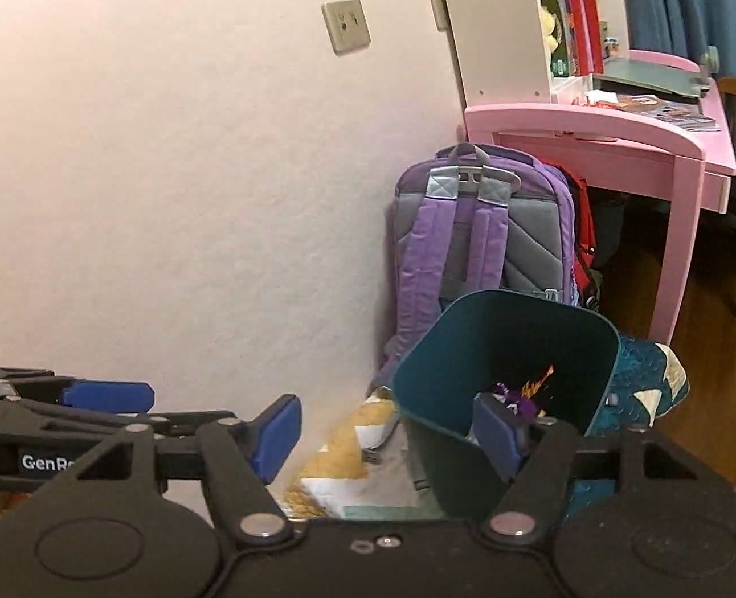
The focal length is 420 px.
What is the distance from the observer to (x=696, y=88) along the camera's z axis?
2.728 feet

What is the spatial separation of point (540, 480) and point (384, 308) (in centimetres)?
74.3

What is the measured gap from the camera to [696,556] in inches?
1.48

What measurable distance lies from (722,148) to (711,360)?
2.509 ft

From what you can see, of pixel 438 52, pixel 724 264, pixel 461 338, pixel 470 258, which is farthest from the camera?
pixel 724 264

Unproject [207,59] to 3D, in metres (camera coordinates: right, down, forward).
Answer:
(-0.202, -0.296, 0.438)

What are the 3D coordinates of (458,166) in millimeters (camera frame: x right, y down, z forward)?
(134, -200, 604)

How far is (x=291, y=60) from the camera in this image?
1.725 ft

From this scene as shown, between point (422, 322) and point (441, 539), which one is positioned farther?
point (422, 322)

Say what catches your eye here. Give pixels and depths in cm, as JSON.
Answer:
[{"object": "pink desk", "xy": [604, 138], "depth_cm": 66.0}, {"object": "dark teal trash bin", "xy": [505, 372], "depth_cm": 59.0}]

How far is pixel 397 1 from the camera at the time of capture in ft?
2.056

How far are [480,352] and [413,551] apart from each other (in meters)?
0.549

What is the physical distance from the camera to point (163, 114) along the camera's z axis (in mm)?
422

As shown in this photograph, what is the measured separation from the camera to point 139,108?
397 millimetres

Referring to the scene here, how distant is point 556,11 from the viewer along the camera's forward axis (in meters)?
0.680

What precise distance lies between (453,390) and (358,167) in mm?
382

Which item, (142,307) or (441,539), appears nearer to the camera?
(441,539)

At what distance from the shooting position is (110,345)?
44.0 cm
